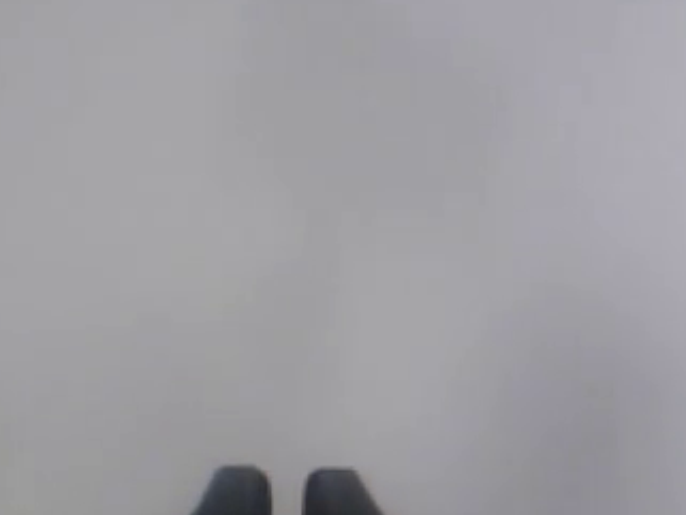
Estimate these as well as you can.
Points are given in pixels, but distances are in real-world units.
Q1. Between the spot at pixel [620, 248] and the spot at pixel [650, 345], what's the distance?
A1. 11.0 cm

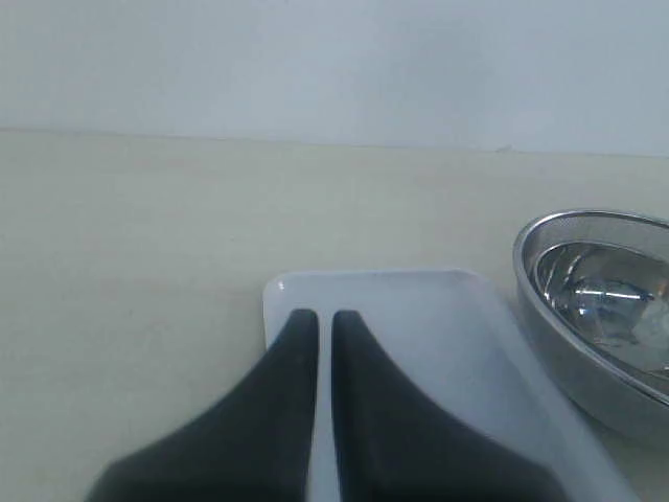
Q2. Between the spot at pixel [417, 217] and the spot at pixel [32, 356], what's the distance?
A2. 36.9 cm

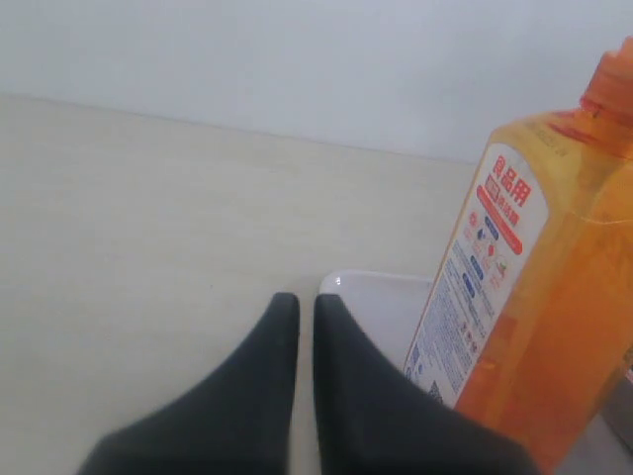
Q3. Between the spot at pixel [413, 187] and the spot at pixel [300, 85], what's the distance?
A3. 20.7 cm

